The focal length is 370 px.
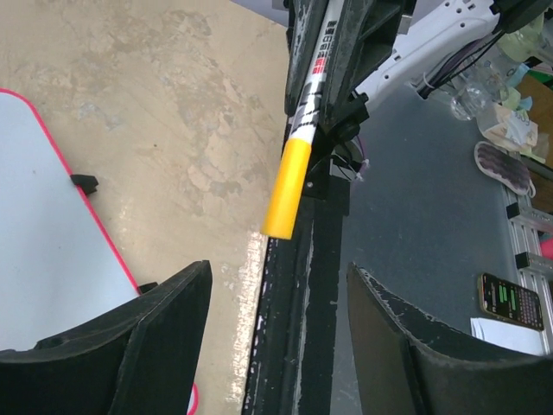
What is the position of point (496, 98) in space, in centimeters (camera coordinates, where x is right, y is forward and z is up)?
(50.7, 82.5, 25.0)

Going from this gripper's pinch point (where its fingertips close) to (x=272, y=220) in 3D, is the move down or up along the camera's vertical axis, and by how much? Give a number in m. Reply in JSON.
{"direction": "up", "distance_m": 0.020}

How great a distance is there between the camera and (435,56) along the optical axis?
47.9 cm

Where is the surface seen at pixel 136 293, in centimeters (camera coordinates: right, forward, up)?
(-15.4, 41.8, -9.5)

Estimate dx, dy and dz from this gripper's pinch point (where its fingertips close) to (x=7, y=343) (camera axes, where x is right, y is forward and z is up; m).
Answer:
(-0.212, 0.152, -0.082)

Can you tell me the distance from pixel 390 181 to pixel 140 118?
43.2 centimetres

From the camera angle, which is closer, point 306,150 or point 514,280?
point 306,150

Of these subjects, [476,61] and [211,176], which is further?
[476,61]

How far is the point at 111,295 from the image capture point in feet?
1.293

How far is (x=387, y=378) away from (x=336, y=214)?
517 mm

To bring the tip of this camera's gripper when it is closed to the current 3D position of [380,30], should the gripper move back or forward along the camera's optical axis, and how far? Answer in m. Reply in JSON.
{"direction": "forward", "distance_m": 0.043}

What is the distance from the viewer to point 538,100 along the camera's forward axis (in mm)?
1337

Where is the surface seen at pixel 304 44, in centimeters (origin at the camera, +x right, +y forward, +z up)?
(1.2, 15.2, 6.7)

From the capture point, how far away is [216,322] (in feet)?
1.518

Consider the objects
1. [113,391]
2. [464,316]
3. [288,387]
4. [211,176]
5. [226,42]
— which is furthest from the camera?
[226,42]

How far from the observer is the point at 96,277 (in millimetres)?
393

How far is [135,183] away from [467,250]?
58.3 centimetres

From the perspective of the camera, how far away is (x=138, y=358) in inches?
3.17

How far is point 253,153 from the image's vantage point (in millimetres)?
590

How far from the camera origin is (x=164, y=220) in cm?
49.2

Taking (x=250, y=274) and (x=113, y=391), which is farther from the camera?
(x=250, y=274)

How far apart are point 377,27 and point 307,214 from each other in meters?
0.404

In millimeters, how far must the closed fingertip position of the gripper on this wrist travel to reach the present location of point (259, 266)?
372

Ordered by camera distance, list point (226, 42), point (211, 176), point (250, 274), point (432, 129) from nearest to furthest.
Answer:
1. point (250, 274)
2. point (211, 176)
3. point (226, 42)
4. point (432, 129)

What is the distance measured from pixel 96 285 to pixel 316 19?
34.6cm

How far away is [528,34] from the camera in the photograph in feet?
2.604

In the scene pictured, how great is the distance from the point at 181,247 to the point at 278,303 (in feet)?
0.482
